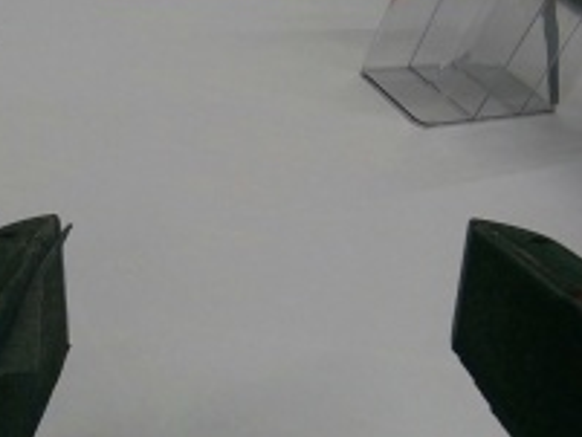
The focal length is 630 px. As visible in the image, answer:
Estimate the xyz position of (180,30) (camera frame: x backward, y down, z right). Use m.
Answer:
(-0.360, -0.109, -0.064)

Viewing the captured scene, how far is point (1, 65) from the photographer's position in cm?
27.8

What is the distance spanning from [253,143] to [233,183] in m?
0.035

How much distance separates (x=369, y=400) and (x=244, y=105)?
0.169 metres

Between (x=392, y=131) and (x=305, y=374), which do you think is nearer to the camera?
(x=305, y=374)

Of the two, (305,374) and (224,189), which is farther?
(224,189)

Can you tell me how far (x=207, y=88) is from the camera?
1.049 feet

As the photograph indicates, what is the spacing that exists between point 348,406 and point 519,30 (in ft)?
0.760

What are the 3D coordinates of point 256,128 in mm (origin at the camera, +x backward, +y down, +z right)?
(-305, -43, -18)

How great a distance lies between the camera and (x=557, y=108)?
43.6 cm

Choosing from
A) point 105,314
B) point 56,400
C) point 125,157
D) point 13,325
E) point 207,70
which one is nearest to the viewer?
point 13,325

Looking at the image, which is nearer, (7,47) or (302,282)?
(302,282)

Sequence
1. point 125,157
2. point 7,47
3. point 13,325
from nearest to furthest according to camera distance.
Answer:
point 13,325
point 125,157
point 7,47

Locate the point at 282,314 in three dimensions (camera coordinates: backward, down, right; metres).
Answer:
(-0.220, 0.033, -0.004)

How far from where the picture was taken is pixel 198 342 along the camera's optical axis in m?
0.198

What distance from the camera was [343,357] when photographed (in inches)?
8.47

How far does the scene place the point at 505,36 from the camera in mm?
341

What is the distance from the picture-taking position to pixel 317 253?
9.88 inches

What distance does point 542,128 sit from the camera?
408 mm

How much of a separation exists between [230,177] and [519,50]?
7.23 inches

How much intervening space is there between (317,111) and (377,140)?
0.035 m

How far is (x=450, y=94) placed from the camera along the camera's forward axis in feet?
1.152

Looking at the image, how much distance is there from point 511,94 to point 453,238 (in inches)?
5.28
